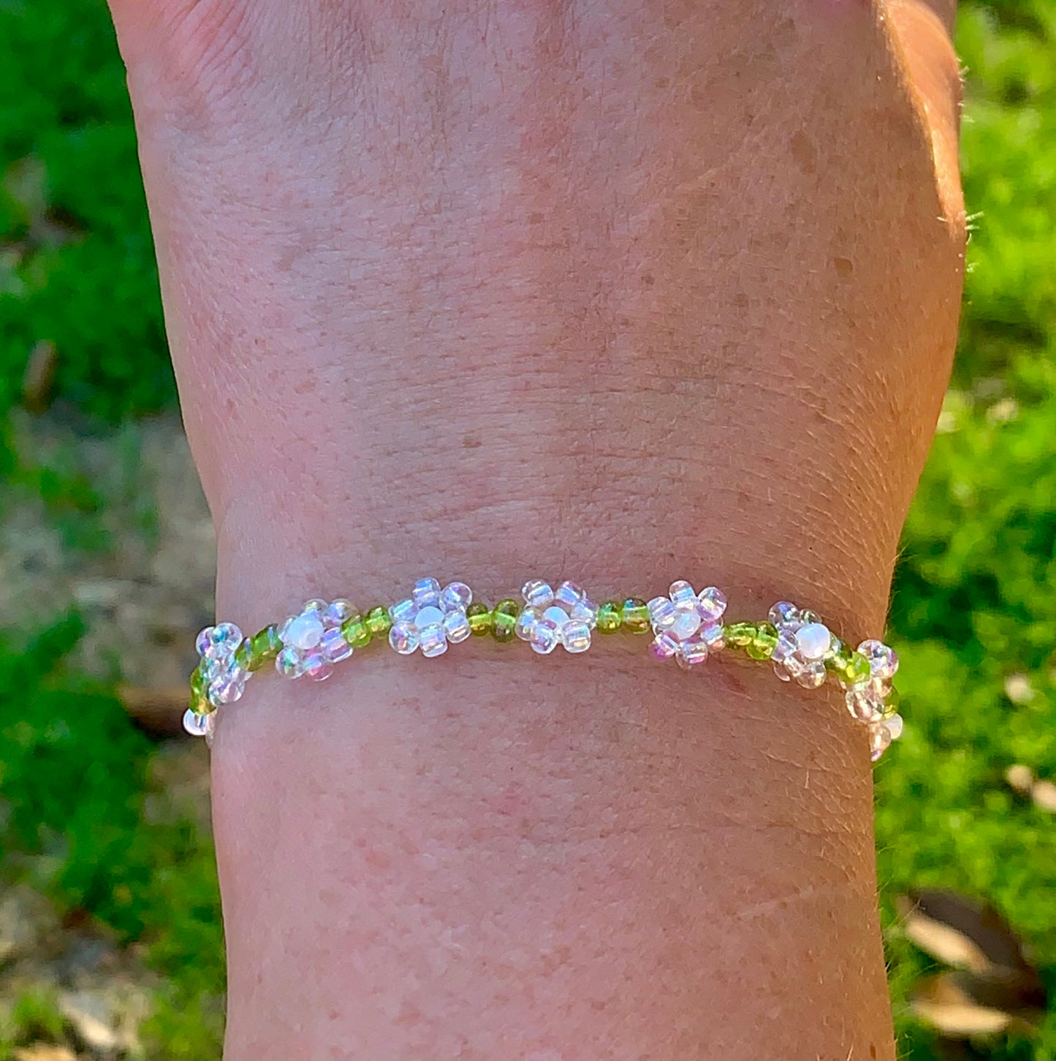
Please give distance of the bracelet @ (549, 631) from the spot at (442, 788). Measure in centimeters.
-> 1.6cm
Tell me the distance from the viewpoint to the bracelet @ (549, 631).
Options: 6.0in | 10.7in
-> 6.0in
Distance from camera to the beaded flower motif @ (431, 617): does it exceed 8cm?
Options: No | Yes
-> Yes
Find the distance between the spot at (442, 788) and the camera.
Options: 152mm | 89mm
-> 152mm
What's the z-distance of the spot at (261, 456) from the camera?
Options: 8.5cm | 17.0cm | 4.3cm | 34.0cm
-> 17.0cm
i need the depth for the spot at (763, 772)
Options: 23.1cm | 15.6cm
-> 15.6cm
